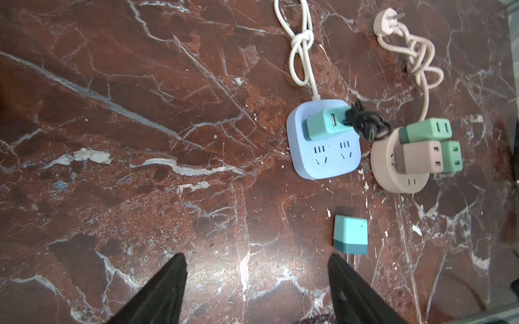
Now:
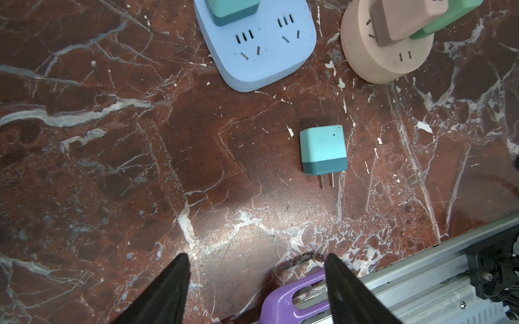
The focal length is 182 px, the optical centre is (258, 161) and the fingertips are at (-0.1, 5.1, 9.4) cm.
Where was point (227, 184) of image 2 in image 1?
[279, 243]
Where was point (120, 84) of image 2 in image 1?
[227, 154]
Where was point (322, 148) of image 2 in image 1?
[352, 234]
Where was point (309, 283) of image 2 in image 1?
out of view
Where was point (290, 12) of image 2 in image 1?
[348, 140]
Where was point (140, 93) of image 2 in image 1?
[238, 163]
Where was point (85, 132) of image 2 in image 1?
[196, 182]
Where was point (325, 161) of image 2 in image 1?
[353, 245]
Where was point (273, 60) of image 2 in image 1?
[333, 167]
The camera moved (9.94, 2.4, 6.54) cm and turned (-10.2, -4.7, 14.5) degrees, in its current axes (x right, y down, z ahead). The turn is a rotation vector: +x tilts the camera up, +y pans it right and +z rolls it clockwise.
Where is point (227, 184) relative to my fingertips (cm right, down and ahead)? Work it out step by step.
In image 1: (279, 243)
Lens distortion: small
Corrected for the turn = (279, 243) rotated by (10.2, 4.7, -14.5) degrees = (308, 199)
Shift in x = 308 - 227 = 81 px
Pixels from centre = 308 - 258 = 50 px
Depth = (focal length * move right - pixels from centre * move ahead) / shift = (182 * 9.94 - 50 * 6.54) / 81 = (1809.08 - 327) / 81 = 1482.08 / 81 = 18.3 cm
Right of the camera ≈ -3.1 cm
Down from the camera ≈ 2.1 cm
From the fingertips = (right, down, depth) - fingertips = (-3.1, 2.1, 18.3) - (-0.1, 5.1, 9.4) = (-3.0, -3.0, 8.9) cm
Between the fingers? no
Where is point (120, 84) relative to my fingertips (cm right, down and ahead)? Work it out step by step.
In image 1: (227, 154)
Lens distortion: small
Corrected for the turn = (227, 154) rotated by (10.2, 4.7, -14.5) degrees = (237, 128)
Shift in x = 237 - 120 = 117 px
Pixels from centre = 237 - 258 = -21 px
Depth = (focal length * move right - pixels from centre * move ahead) / shift = (182 * 9.94 - (-21) * 6.54) / 117 = (1809.08 - (-137.34)) / 117 = 1946.42 / 117 = 16.6 cm
Right of the camera ≈ -12.6 cm
Down from the camera ≈ -6.6 cm
From the fingertips = (right, down, depth) - fingertips = (-12.6, -6.6, 16.6) - (-0.1, 5.1, 9.4) = (-12.5, -11.7, 7.2) cm
Between the fingers? no
